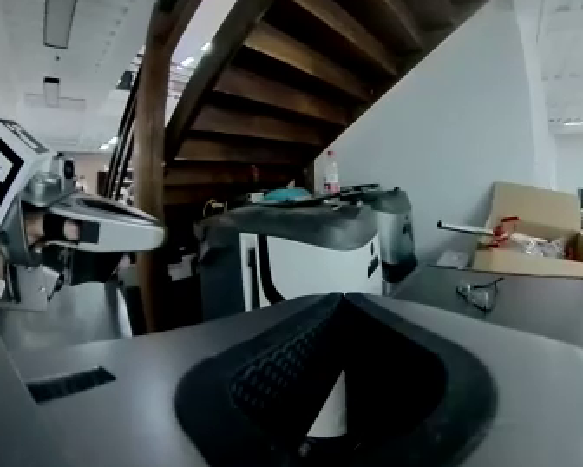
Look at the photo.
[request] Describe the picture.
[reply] A black gripper is over a grey surface, with a black and white machine, an open box and the underside of a staircase behind it.
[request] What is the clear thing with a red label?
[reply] A plastic bottle
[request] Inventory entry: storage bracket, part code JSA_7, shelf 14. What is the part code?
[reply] The part code is JSA_7.
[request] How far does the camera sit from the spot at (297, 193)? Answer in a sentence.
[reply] From the viewpoint of this photo, the spot at (297, 193) is 1.2 m away.
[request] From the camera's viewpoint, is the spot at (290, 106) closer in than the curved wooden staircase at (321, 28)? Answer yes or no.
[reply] no
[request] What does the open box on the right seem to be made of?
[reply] Cardboard
